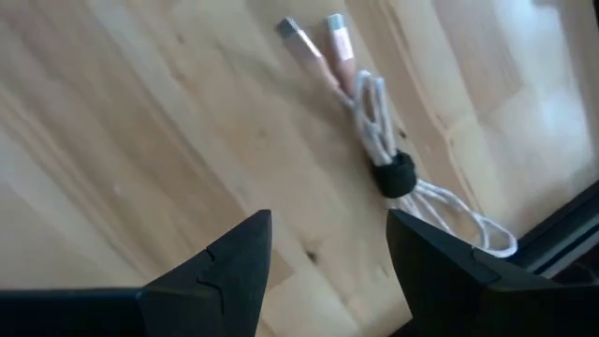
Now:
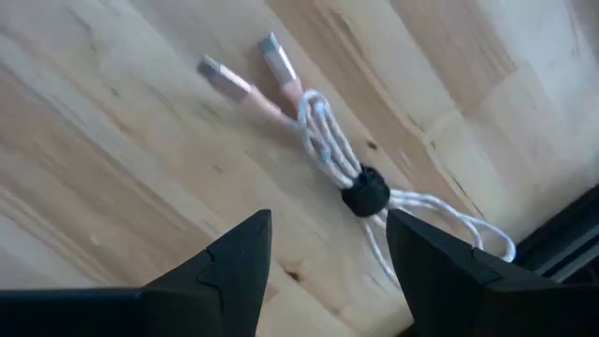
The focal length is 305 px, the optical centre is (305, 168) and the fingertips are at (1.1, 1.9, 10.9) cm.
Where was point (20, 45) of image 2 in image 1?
out of view
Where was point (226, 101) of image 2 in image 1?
[283, 68]
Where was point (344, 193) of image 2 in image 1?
[377, 172]
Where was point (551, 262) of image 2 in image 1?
[544, 258]
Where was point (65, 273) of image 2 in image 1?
[75, 227]
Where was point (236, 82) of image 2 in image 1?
[308, 46]
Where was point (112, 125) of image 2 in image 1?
[169, 71]
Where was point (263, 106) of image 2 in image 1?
[325, 74]
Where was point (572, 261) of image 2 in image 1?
[563, 257]
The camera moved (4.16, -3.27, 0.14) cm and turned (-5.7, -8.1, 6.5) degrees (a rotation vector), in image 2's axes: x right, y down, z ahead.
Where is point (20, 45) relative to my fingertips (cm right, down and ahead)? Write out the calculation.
In image 1: out of view, so can't triangulate
Estimated depth ~ 12.5 cm
Right of the camera ~ -11.9 cm
Down from the camera ~ -5.1 cm
From the fingertips = (right, down, depth) - fingertips = (-11.9, -5.1, 12.5) - (1.1, 1.9, 10.9) = (-13.0, -7.0, 1.6) cm
Would the fingertips close on that exact spot? no
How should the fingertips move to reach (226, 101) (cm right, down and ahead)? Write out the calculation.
In image 1: (283, 68)
Lens distortion: small
Without the rotation = (283, 68) rotated by (5.7, 8.1, -6.5) degrees = (313, 34)
Disparity in x = 313 - 226 = 87 px
Pixels from centre = 313 - 305 = 8 px
Depth = (focal length * move right - pixels from centre * move ahead) / disparity = (305 * 4.16 - 8 * 0.14) / 87 = (1268.8 - 1.12) / 87 = 1267.68 / 87 = 14.6 cm
Right of the camera = (x - centre x) * depth / focal length = (226 - 305) * 14.6 / 305 = -3.8 cm
Down from the camera = (y - centre y) * depth / focal length = (101 - 168) * 14.6 / 305 = -3.2 cm
From the fingertips = (right, down, depth) - fingertips = (-3.8, -3.2, 14.6) - (1.1, 1.9, 10.9) = (-4.9, -5.1, 3.7) cm
Would the fingertips close on that exact spot? no
